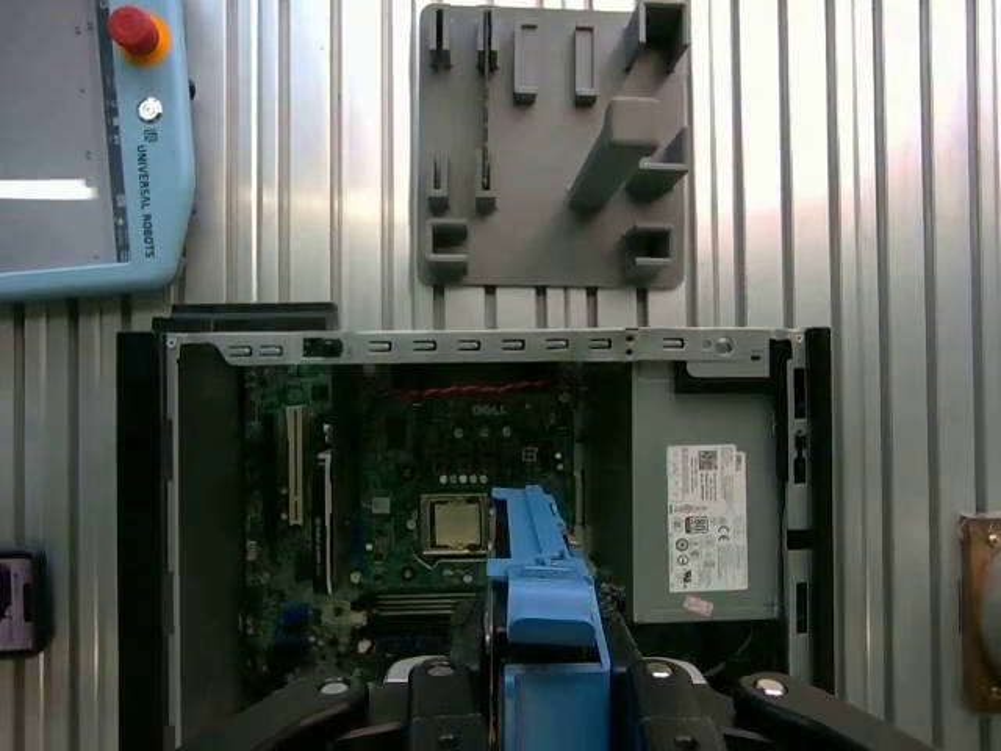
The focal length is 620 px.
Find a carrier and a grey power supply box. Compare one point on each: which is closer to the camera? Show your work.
Carrier: pixel (540, 581), depth ≈ 14.2 cm
Grey power supply box: pixel (704, 501), depth ≈ 32.8 cm
Depths: 14.2 < 32.8
Answer: carrier
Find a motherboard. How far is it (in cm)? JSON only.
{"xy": [455, 501], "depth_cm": 45.7}
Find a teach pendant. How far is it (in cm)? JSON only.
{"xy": [78, 141], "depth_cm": 43.7}
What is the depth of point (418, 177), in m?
0.472
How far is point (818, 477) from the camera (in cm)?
31.9
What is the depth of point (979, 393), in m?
0.499
